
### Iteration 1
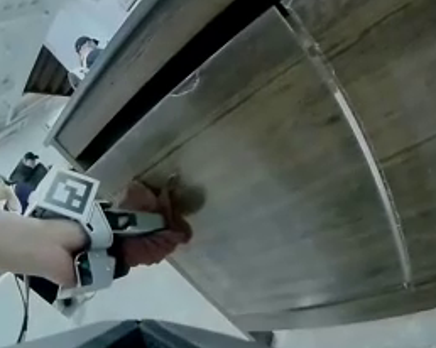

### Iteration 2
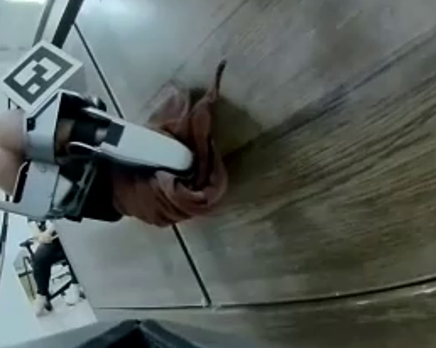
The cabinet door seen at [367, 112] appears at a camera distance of 17.5 centimetres.
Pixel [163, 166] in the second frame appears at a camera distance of 20.1 centimetres.
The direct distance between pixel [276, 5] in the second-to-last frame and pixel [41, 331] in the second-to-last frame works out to 167.8 centimetres.
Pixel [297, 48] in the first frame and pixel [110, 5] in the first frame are 418.7 centimetres apart.
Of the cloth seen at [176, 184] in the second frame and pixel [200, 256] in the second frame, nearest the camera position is the cloth seen at [176, 184] in the second frame.
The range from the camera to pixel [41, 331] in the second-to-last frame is 103.9 centimetres.
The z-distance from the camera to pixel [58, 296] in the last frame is 157.3 centimetres.
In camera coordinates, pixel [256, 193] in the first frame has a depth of 35.6 centimetres.
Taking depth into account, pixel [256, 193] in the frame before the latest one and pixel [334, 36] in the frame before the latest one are 20.7 centimetres apart.
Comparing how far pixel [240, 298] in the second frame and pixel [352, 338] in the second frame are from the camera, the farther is pixel [240, 298] in the second frame.
